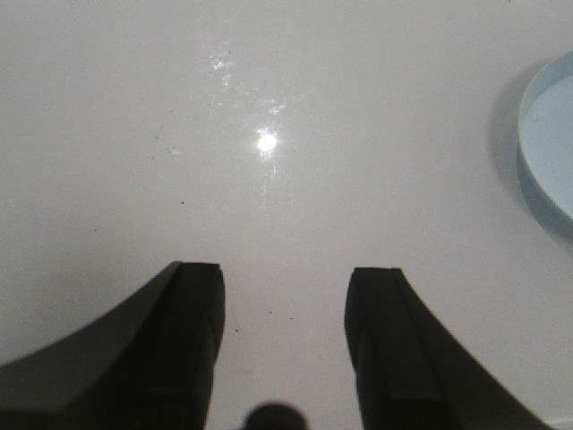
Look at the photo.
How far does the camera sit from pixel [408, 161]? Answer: 36.1 cm.
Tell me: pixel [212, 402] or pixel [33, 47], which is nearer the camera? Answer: Pixel [212, 402] is nearer.
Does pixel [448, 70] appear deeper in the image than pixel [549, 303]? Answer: yes
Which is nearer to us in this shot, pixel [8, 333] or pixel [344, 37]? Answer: Pixel [8, 333] is closest.
